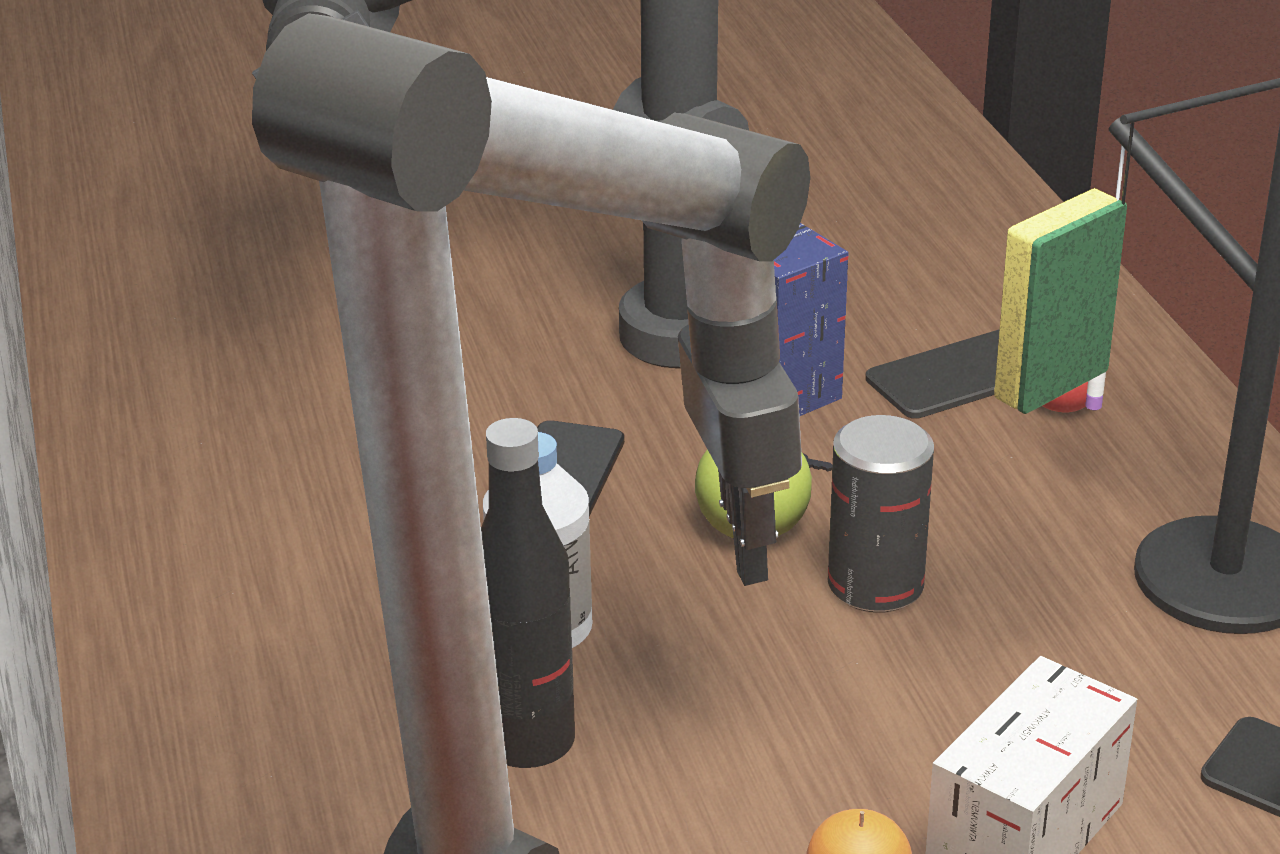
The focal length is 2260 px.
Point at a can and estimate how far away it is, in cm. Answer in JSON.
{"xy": [879, 512], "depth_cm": 147.9}
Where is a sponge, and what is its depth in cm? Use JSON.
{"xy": [1059, 299], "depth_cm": 128.2}
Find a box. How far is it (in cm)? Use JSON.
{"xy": [1034, 768], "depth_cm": 127.4}
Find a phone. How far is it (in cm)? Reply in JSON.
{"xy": [939, 376], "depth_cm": 176.2}
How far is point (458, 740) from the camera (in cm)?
108.0
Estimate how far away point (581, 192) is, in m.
1.03
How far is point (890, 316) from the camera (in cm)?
185.5
